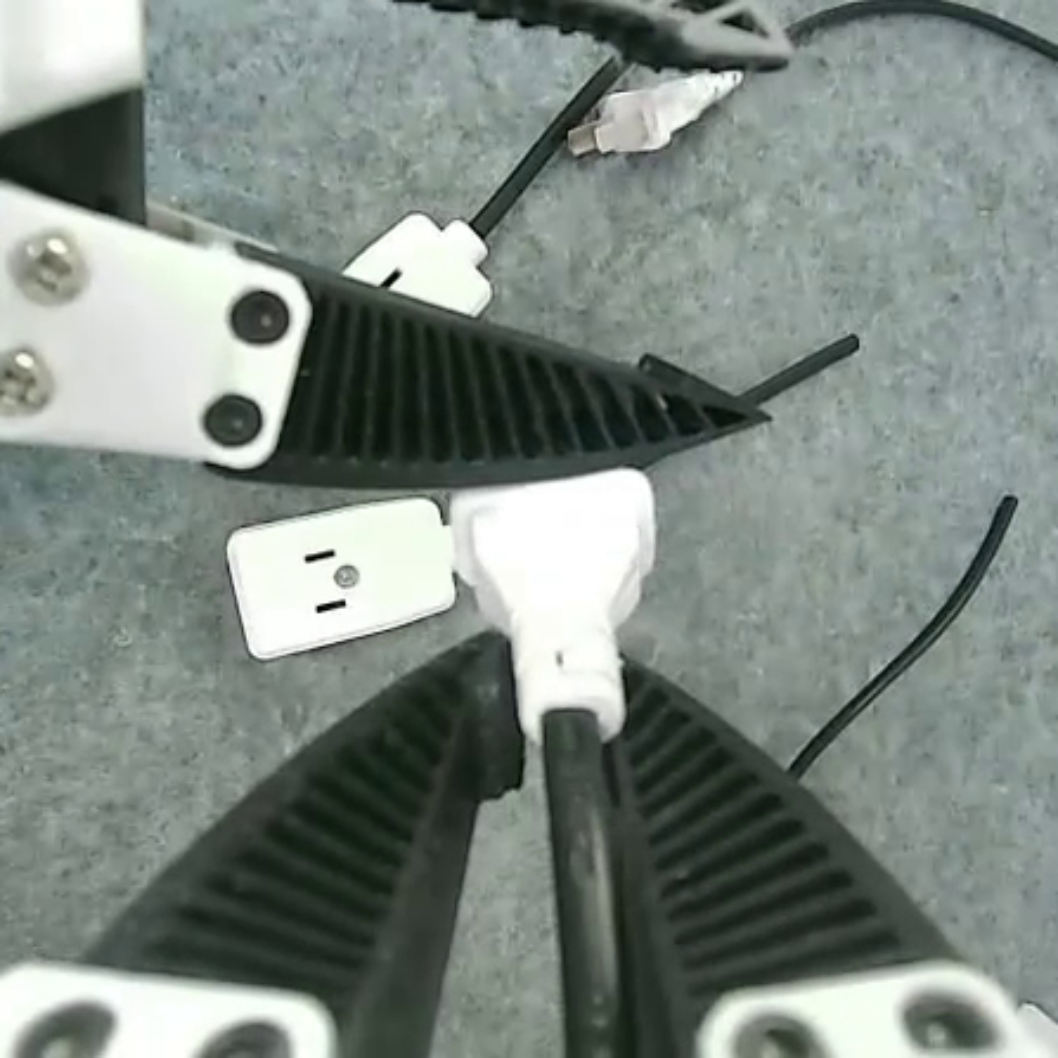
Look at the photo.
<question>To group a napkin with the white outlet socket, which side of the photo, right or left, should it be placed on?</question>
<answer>left</answer>
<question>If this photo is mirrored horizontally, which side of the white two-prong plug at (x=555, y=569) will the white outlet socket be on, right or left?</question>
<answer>right</answer>
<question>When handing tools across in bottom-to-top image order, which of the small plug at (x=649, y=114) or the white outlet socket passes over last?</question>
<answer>the small plug</answer>
